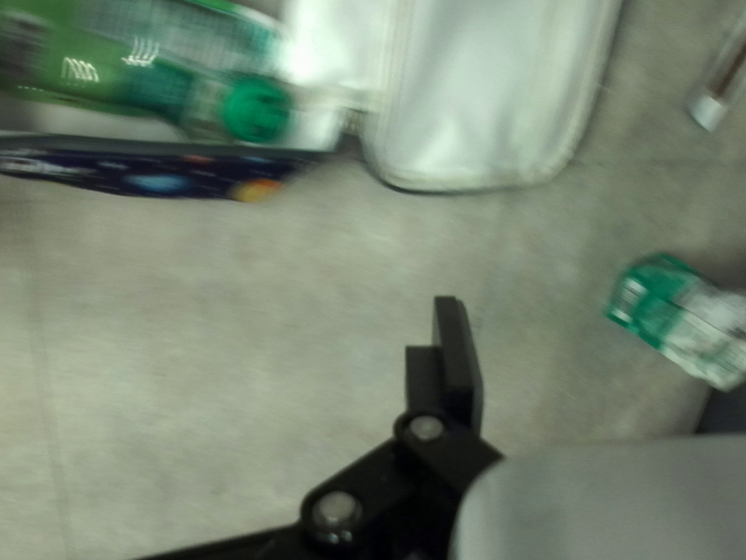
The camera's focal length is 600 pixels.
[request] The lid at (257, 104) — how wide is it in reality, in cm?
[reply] 3.2
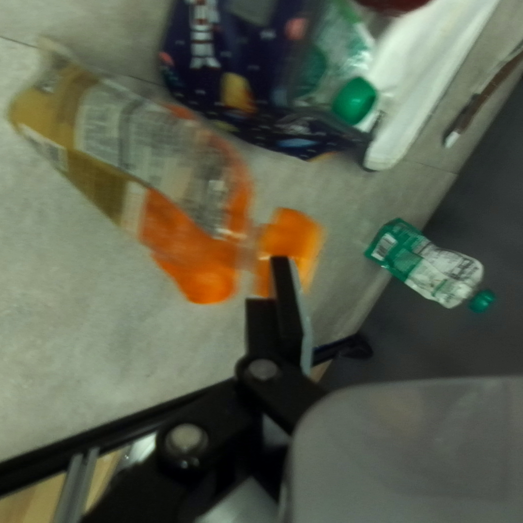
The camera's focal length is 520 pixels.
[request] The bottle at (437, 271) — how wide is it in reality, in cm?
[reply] 6.7
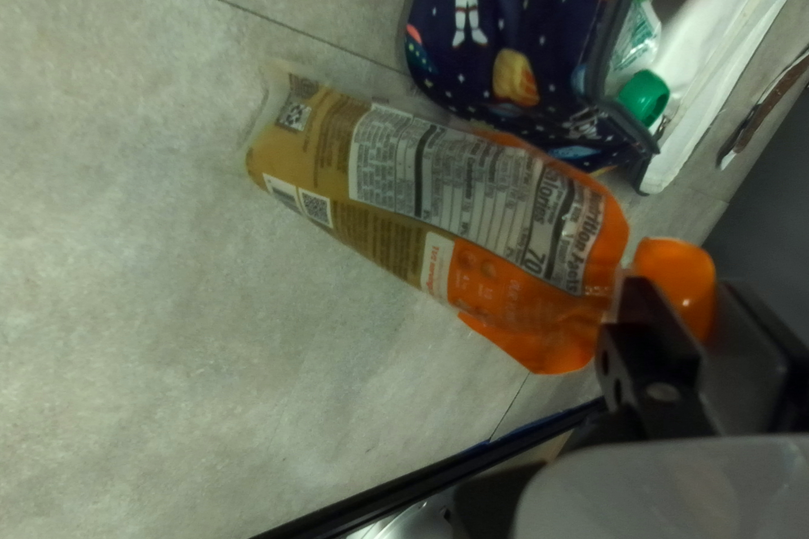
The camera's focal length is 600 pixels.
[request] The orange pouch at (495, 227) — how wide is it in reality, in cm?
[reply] 5.4
